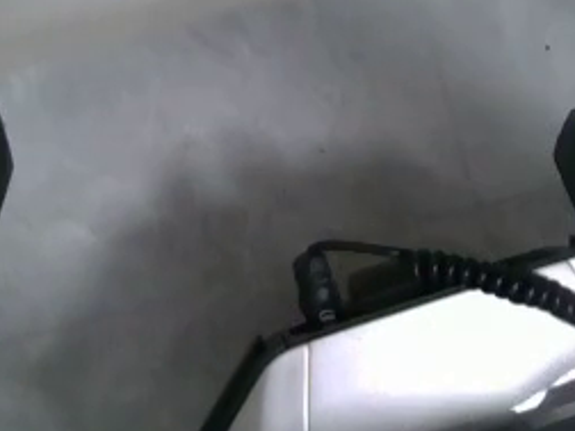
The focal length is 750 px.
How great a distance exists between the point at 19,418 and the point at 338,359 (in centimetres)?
36.5

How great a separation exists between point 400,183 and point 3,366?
15.81 inches

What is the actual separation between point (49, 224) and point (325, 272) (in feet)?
0.956

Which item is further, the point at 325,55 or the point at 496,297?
the point at 325,55

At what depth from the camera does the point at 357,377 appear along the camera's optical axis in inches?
18.40

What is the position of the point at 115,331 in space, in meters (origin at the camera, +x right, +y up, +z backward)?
(-0.159, -0.106, -0.682)

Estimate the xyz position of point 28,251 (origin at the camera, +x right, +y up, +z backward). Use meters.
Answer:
(-0.235, -0.033, -0.664)

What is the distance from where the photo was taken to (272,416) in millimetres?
464

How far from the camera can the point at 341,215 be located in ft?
2.300

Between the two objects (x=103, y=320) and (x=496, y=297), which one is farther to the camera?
(x=103, y=320)

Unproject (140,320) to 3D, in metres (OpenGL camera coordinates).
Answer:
(-0.136, -0.096, -0.684)

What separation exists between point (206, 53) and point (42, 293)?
0.869 feet

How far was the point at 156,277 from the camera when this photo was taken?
68.3cm

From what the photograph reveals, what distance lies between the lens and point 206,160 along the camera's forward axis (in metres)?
0.680

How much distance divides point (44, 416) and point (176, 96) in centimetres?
31.8

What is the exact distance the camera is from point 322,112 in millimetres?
692

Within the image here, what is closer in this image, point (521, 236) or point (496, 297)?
point (496, 297)

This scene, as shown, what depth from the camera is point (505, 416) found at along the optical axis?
490 mm

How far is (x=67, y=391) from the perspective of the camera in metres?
0.683

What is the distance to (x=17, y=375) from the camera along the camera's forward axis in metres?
0.673

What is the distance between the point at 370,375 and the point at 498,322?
0.086m
